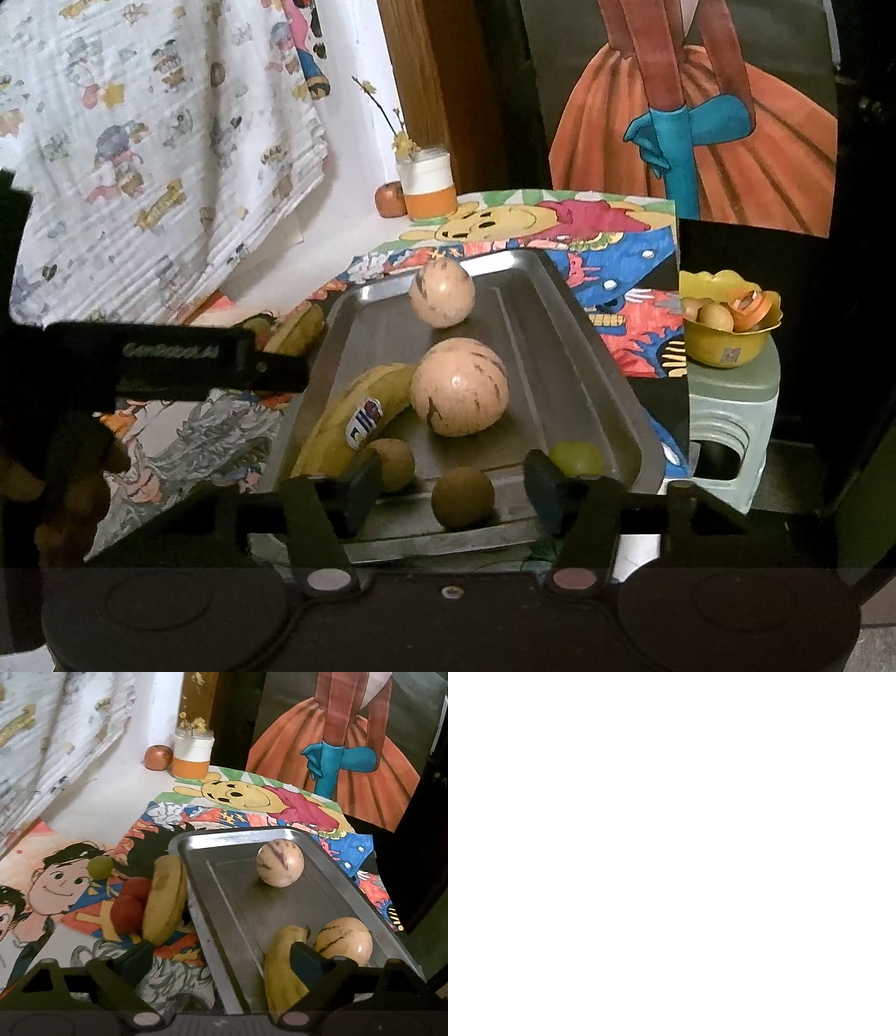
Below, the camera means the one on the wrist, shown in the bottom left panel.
### Assess if the spot at (195,897) is at a larger distance from the camera than the spot at (168,795). True or false?
False.

### How far is the shiny rectangular metal tray at (219,892) from where the picture was taken? Round it. Answer in a sentence.
From the viewpoint of this photo, the shiny rectangular metal tray at (219,892) is 0.26 m away.

### Depth ordering question: the striped cream round melon at (280,862) in front of the spot at (333,862) relative to the camera? True or false?
True.

### How much is the distance from the striped cream round melon at (280,862) to the spot at (47,923)? Round it. Answer in a sentence.
The estimated distance from the spot at (47,923) to the striped cream round melon at (280,862) is 0.23 m.

